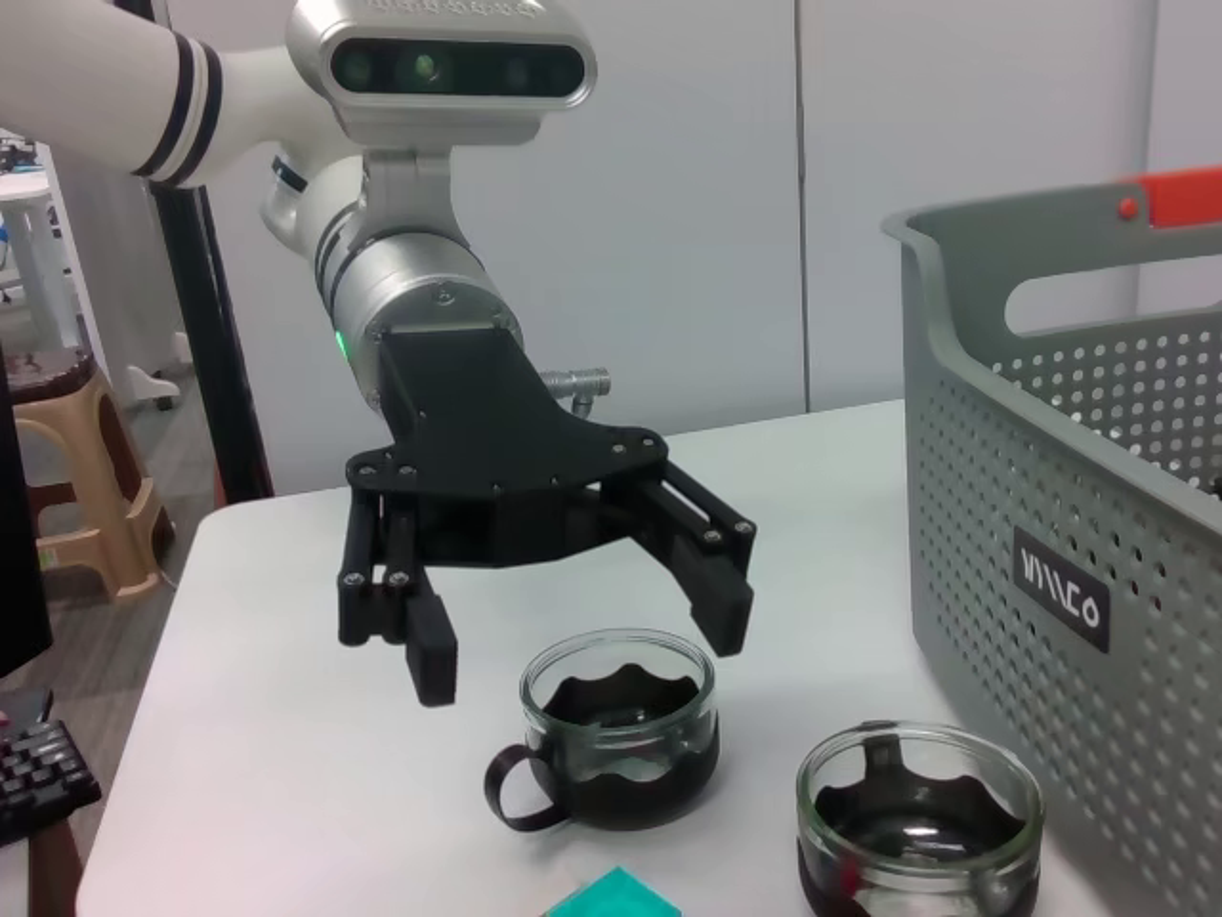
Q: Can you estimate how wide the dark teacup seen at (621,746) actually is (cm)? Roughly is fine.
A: ~7 cm
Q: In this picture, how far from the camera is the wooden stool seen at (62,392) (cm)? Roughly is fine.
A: ~207 cm
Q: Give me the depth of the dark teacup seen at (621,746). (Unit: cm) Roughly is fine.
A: ~41 cm
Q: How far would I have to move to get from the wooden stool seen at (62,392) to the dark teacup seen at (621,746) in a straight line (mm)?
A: ~1949 mm
